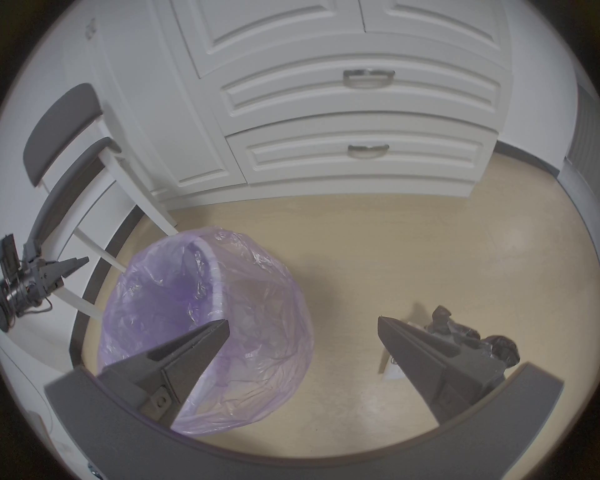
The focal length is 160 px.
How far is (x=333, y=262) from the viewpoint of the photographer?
0.39 m

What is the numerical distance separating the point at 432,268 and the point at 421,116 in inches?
14.41

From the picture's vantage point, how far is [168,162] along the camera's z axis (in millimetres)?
494

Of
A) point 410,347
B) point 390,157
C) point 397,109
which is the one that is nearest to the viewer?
point 410,347

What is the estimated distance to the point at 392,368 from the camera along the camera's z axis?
0.669 ft

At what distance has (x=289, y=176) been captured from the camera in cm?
50.1

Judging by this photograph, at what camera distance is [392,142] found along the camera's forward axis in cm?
34.7

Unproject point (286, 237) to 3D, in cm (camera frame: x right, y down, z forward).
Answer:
(-4.0, -1.1, 47.3)

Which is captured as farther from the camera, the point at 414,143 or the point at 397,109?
the point at 414,143

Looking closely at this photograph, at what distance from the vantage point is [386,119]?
0.30 m

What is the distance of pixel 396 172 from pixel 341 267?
1.070 ft

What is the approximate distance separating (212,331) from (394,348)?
96 mm

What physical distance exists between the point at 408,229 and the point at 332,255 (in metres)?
0.23

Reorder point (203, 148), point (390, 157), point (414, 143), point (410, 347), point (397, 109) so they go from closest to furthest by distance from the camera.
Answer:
point (410, 347), point (397, 109), point (414, 143), point (390, 157), point (203, 148)

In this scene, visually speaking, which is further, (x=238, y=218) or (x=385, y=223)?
(x=238, y=218)

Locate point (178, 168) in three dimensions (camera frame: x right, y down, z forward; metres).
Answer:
(-0.485, -0.287, 0.516)

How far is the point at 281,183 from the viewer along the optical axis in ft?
1.77

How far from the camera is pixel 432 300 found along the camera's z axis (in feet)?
0.91

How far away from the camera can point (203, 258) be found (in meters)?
0.16

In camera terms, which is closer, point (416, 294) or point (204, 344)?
point (204, 344)

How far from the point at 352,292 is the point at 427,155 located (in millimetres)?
422

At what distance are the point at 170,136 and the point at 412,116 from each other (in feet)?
2.39

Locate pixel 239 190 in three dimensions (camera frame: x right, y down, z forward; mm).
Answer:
(-234, -194, 591)
